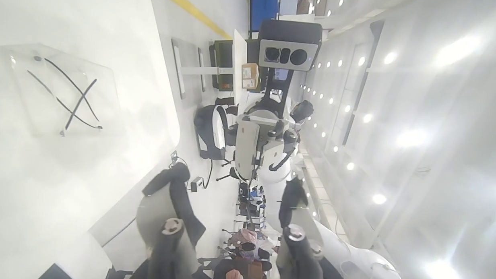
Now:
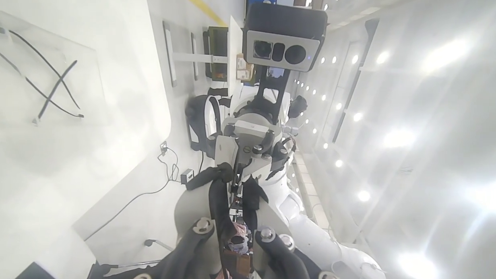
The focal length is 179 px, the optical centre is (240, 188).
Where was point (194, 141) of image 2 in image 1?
[203, 149]
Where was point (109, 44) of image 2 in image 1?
[124, 63]
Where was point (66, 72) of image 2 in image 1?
[87, 90]
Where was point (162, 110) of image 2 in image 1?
[172, 119]
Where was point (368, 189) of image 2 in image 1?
[384, 191]
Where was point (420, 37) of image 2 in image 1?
[428, 35]
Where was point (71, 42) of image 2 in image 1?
[92, 63]
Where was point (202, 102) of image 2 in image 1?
[210, 111]
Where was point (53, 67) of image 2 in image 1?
[77, 86]
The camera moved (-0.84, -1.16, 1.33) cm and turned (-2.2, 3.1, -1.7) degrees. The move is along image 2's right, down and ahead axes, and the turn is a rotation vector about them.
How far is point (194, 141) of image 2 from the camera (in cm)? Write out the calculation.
Match in image 1: (203, 149)
Lens distortion: small
Corrected for the turn = (203, 149) rotated by (2.2, -3.1, 1.7) degrees = (194, 140)
Disparity in y = 140 - 141 = -1 px, too small to triangulate
Depth: about 233.3 cm
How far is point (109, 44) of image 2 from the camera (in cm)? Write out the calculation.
Match in image 1: (124, 63)
Lens distortion: small
Corrected for the turn = (124, 63) rotated by (2.2, -3.1, 1.7) degrees = (110, 44)
Disparity in x = 110 - 109 = 1 px, too small to triangulate
Depth: about 29.7 cm
